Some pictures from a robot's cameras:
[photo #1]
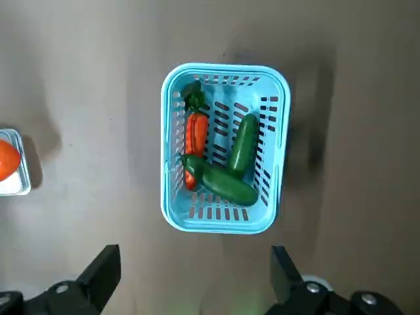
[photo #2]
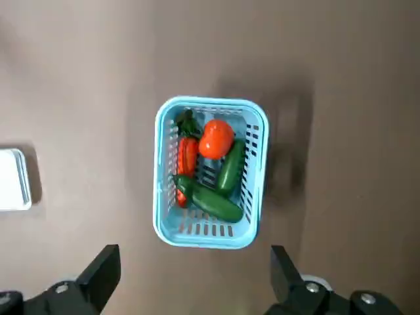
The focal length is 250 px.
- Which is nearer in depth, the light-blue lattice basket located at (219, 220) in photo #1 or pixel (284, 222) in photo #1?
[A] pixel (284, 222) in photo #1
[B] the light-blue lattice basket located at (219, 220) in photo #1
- B
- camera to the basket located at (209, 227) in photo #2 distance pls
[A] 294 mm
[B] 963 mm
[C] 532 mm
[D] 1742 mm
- C
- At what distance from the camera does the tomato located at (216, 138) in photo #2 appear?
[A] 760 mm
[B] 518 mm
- B
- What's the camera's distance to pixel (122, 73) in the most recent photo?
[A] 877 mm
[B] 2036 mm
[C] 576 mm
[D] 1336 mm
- C
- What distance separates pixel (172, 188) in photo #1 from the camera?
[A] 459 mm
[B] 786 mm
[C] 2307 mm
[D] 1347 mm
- A
